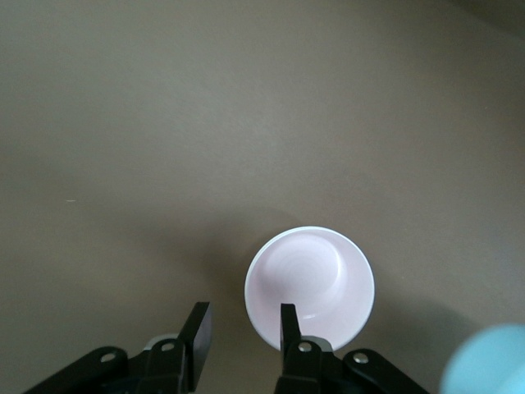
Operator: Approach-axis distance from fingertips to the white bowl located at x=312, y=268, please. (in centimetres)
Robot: 17.4 centimetres
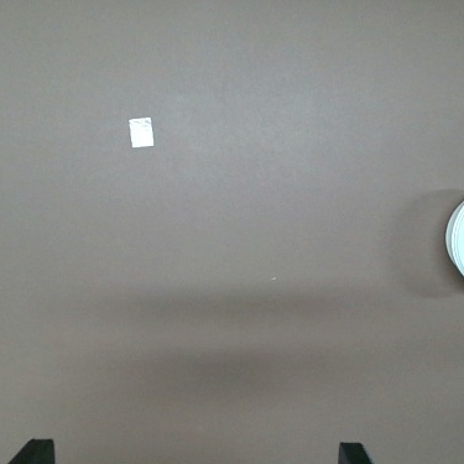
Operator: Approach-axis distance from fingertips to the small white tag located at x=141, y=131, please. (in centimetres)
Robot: 37.8 centimetres
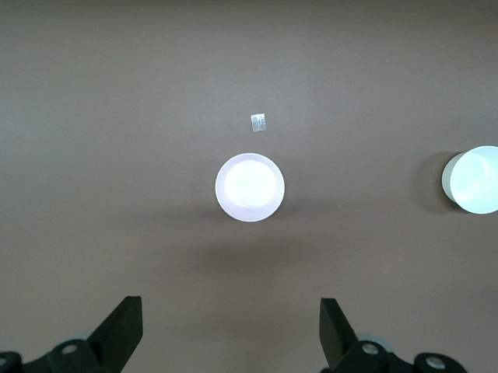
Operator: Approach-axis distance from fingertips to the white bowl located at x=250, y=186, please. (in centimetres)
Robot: 40.4 centimetres
